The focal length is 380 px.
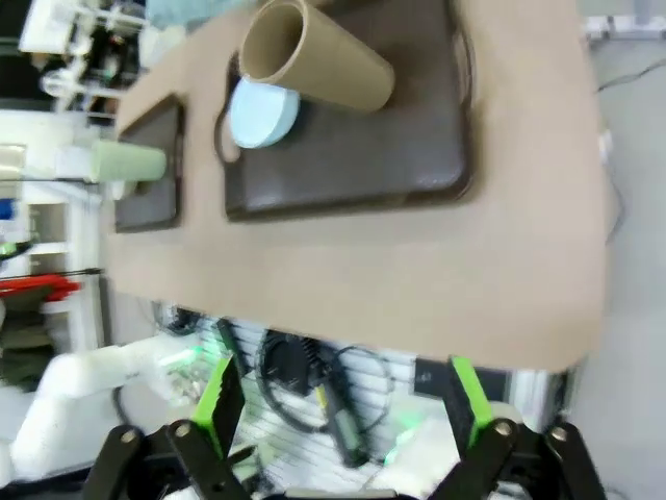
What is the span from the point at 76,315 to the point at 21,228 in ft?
3.584

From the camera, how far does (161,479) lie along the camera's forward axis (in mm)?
87

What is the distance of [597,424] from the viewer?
0.968 m

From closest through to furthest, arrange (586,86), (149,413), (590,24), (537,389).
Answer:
1. (586,86)
2. (537,389)
3. (590,24)
4. (149,413)

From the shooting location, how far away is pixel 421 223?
0.396m

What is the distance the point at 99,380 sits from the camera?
74.6 centimetres

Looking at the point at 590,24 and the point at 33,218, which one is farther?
the point at 33,218

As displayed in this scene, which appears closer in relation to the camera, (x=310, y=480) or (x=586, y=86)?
(x=586, y=86)

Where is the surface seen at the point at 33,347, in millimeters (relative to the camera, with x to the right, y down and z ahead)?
(-2995, 872, 2783)

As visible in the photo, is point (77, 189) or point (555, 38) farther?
point (77, 189)

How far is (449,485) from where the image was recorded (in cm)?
7.2

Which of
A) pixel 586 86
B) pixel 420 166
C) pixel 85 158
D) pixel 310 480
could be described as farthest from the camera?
pixel 85 158

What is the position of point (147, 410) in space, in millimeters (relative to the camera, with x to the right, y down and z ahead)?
(-1705, 1359, 2892)

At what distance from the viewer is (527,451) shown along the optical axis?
8.4 centimetres

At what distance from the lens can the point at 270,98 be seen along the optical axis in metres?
0.450

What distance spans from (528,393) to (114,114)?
12.306ft

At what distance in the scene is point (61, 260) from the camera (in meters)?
3.185

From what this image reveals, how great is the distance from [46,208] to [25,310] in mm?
1058

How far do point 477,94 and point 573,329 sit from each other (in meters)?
0.250

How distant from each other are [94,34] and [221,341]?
2924 mm

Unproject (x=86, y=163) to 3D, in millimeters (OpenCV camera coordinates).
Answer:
(-2648, -1007, 3282)

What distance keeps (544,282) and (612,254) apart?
906 mm

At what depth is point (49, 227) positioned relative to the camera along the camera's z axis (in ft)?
10.071
